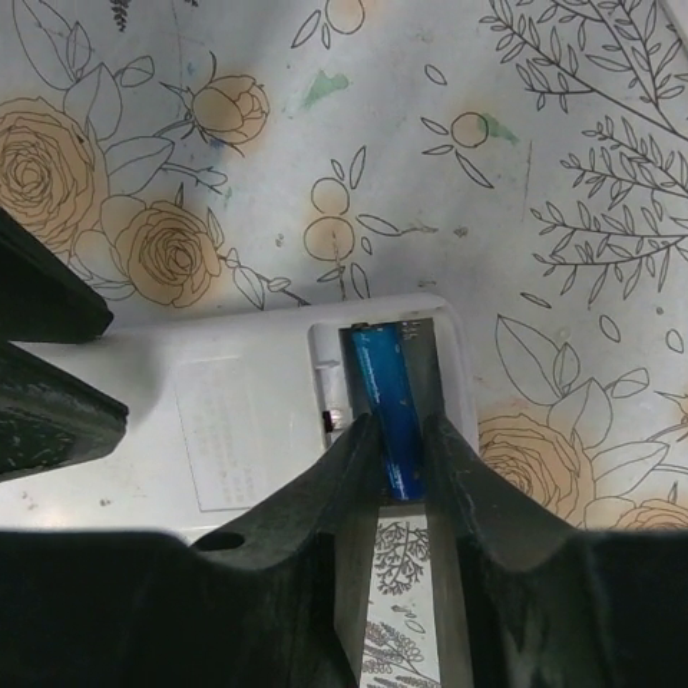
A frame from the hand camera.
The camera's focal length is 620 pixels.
(1) How much space is there between your fingertips and the blue battery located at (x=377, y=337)? Answer in inches. Just the number.
Solution: 0.9
